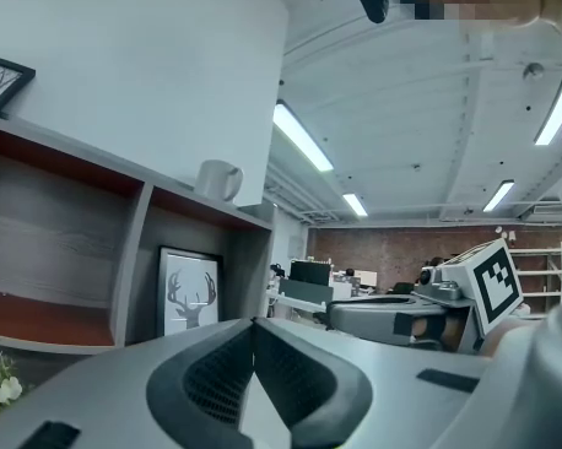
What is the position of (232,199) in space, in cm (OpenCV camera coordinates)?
(-8.6, -4.5, 32.0)

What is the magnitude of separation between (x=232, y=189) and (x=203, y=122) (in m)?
0.228

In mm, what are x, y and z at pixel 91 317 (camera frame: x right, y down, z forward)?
(-276, 141, 172)

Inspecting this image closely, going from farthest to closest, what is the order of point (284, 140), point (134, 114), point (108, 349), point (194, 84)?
point (284, 140), point (194, 84), point (134, 114), point (108, 349)

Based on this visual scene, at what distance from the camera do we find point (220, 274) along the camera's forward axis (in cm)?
40.4

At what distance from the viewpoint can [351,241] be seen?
498.2 centimetres

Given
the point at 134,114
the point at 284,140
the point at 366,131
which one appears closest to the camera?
the point at 134,114

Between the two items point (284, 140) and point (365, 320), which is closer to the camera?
point (365, 320)

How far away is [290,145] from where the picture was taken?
8.555ft

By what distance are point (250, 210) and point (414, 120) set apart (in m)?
2.438

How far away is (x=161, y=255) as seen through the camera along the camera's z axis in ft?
0.979

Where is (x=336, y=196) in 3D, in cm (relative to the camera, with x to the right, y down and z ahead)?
(125.1, -61.3, 410.0)

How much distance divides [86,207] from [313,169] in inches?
127.50

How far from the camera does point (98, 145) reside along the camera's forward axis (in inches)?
8.46

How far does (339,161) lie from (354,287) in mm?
1918

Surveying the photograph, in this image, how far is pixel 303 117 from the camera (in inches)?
81.68

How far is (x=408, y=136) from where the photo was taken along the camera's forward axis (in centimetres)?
207.2

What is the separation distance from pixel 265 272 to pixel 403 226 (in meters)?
5.031

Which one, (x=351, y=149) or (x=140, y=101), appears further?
(x=351, y=149)

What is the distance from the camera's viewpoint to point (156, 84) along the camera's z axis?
11.46 inches

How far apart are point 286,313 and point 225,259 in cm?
260.2

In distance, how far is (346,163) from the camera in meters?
2.930

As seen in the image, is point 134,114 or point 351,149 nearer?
point 134,114
